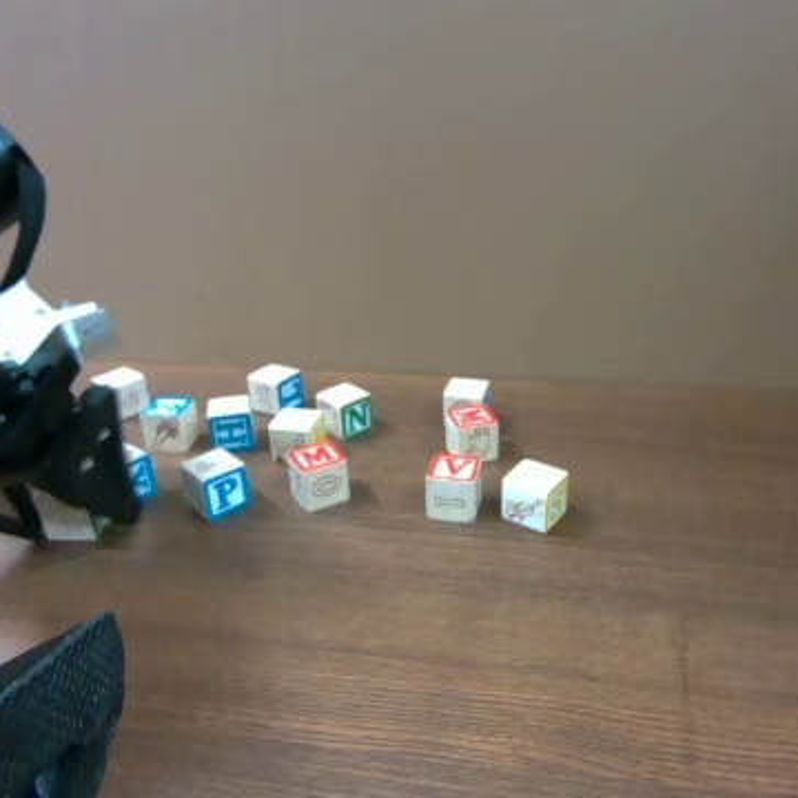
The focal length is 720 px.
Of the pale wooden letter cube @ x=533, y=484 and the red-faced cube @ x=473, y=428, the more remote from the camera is the red-faced cube.
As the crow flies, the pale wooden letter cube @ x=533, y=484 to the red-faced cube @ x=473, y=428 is 3 inches.
